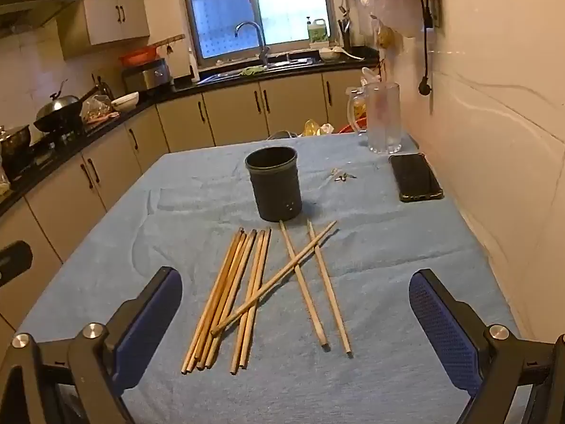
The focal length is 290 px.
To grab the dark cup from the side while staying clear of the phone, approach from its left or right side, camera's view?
left

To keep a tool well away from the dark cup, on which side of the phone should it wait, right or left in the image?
right

